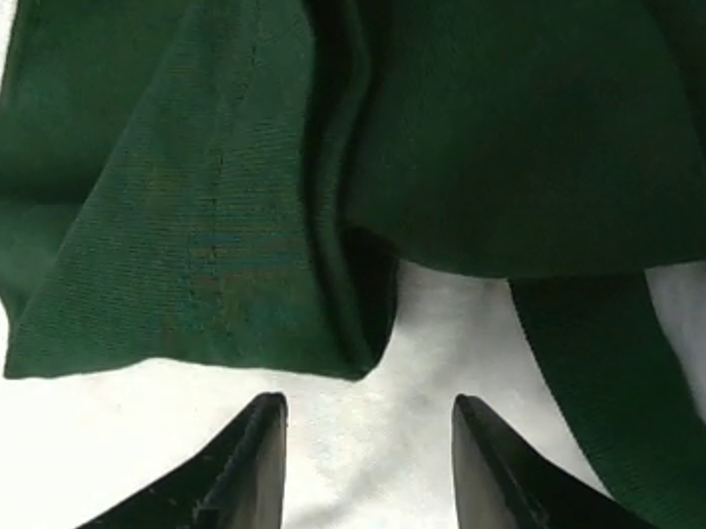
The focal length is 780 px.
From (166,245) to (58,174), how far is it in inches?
2.63

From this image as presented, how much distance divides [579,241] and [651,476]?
0.147ft

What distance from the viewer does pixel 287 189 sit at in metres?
0.137

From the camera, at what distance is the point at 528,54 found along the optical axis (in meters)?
0.127

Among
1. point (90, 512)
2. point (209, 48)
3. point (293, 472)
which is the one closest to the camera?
point (209, 48)

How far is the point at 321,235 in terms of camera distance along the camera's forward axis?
14.0 cm

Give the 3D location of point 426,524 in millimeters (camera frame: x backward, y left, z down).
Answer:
(-175, -17, 60)

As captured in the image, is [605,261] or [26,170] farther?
[26,170]

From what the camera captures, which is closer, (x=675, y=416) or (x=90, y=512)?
(x=675, y=416)

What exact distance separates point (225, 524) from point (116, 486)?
168 millimetres

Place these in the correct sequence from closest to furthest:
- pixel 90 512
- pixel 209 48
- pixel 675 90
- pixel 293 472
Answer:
pixel 675 90 < pixel 209 48 < pixel 293 472 < pixel 90 512

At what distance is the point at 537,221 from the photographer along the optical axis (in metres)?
0.132

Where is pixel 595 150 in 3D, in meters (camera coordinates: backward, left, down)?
(-0.127, -0.040, -0.019)

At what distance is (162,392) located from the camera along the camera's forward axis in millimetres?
215

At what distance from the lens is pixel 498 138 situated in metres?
0.130

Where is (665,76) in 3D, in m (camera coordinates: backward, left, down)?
(-0.122, -0.049, -0.029)

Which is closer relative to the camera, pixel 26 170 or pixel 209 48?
pixel 209 48

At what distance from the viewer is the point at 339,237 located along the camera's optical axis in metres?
0.141

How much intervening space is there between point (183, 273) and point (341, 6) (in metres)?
0.056

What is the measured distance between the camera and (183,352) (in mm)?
157

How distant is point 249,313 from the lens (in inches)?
5.78

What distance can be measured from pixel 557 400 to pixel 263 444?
0.060 metres

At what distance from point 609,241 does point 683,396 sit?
0.105 feet
